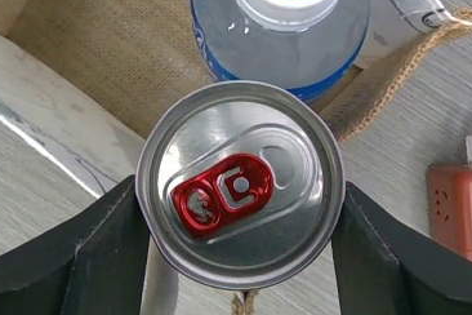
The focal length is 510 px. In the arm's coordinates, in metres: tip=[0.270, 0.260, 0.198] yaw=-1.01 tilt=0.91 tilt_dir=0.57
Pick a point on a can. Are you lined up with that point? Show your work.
Can: at (240, 176)
Spot straight below the gripper: (242, 190)
Error right in the picture ≈ 0.000 m
Error up in the picture ≈ 0.006 m
Picture right, in the arm's axes = (cos(yaw), sin(yaw)) = (cos(-1.01), sin(-1.01)) = (0.532, -0.847)
Picture up, in the arm's axes = (-sin(yaw), cos(yaw)) = (0.847, 0.532)
Move = error right × picture right + error up × picture up = 0.000 × (0.532, -0.847) + 0.006 × (0.847, 0.532) = (0.005, 0.003) m
New position = tip + move = (0.270, 0.260) + (0.005, 0.003) = (0.275, 0.263) m
Length of the move = √(0.005² + 0.003²) = 0.006 m
Lined up (within 0.02 m)? 0.006 < 0.02, so yes
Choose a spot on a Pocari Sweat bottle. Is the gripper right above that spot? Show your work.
Pocari Sweat bottle: at (280, 1)
Spot straight below the gripper: (242, 190)
Error right in the picture ≈ 0.010 m
Error up in the picture ≈ 0.047 m
Picture right, in the arm's axes = (cos(yaw), sin(yaw)) = (cos(-1.01), sin(-1.01)) = (0.532, -0.847)
Picture up, in the arm's axes = (-sin(yaw), cos(yaw)) = (0.847, 0.532)
Move = error right × picture right + error up × picture up = 0.010 × (0.532, -0.847) + 0.047 × (0.847, 0.532) = (0.045, 0.017) m
New position = tip + move = (0.270, 0.260) + (0.045, 0.017) = (0.315, 0.277) m
Length of the move = √(0.045² + 0.017²) = 0.048 m
Lined up (within 0.02 m)? 0.048 ≥ 0.02, so no
